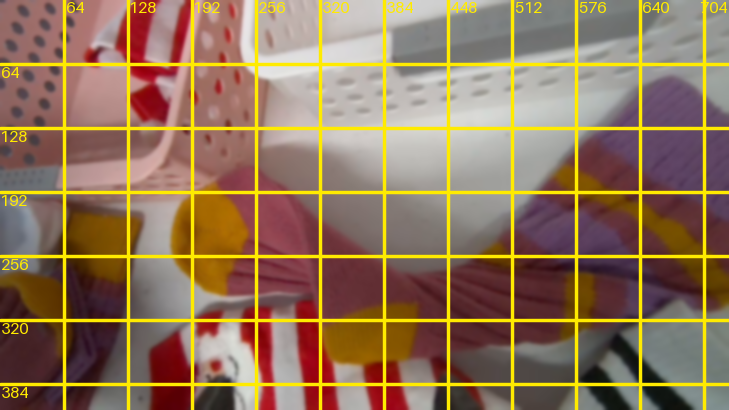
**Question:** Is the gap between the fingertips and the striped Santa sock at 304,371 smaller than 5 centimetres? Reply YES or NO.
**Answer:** NO

